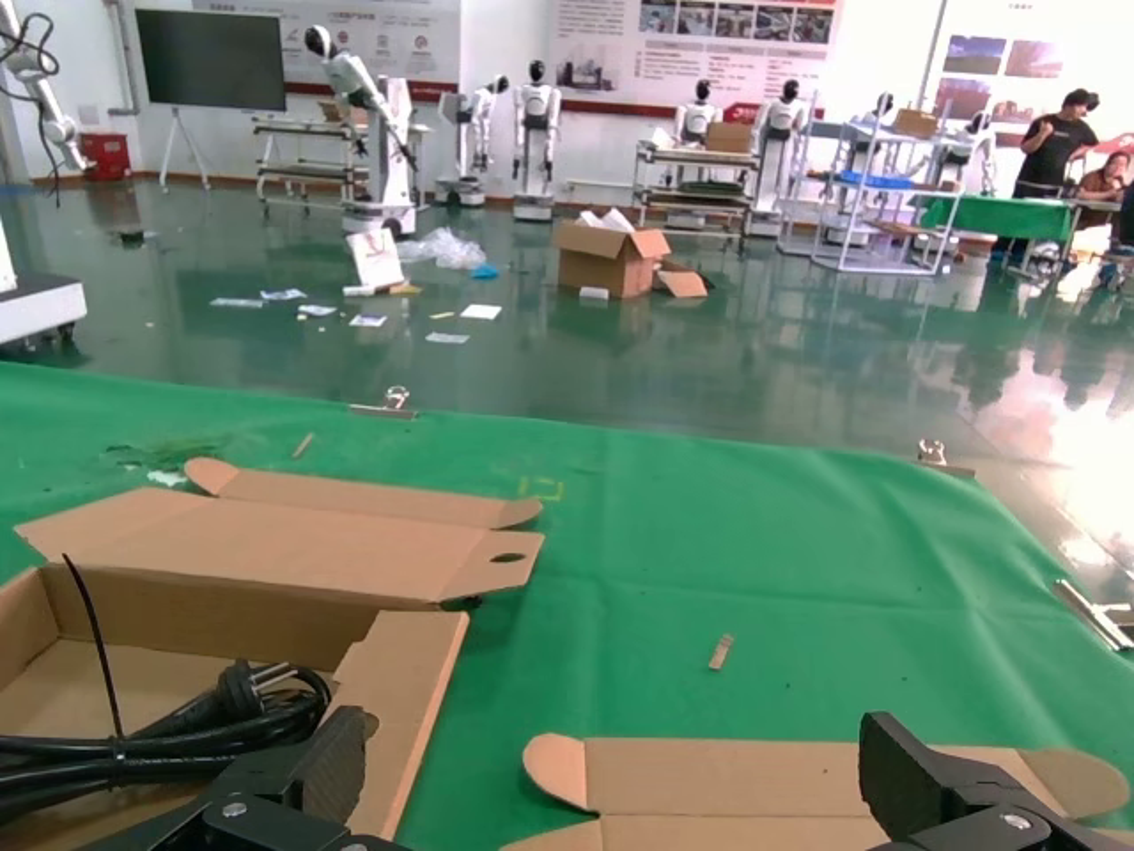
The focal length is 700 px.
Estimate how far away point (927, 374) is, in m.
3.475
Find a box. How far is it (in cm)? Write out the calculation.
Position in the image: (612, 261)
Opposite edges: (560, 257), (653, 265)
Apparent size = √((653 − 560)² + (265 − 257)²) = 93 px
Physical size ≈ 57.5 cm
Distance = focal length × physical size / apparent size = 700 × 57.5 / 93 = 432.8 cm
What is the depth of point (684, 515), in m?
0.607
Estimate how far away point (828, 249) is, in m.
5.545
